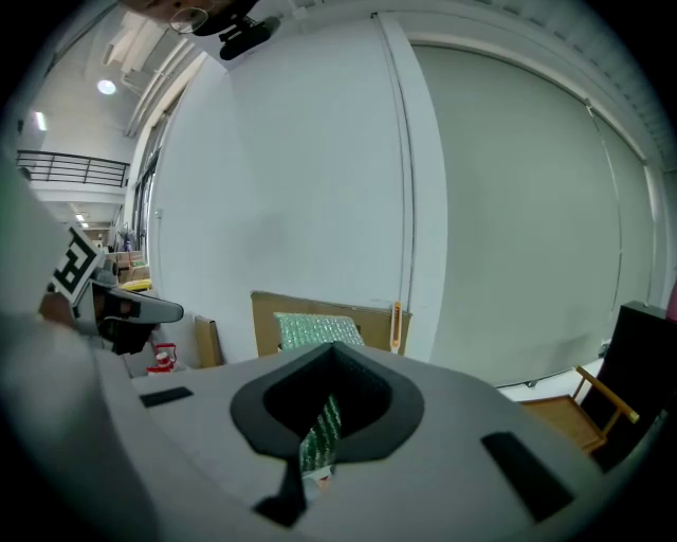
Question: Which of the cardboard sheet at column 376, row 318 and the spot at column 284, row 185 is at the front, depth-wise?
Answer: the cardboard sheet at column 376, row 318

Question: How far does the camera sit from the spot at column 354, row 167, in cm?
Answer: about 47.6 cm

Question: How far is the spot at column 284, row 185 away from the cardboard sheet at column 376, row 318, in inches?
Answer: about 22.4 in

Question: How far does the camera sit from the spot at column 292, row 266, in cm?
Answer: about 56.5 cm

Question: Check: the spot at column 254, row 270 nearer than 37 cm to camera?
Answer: nope

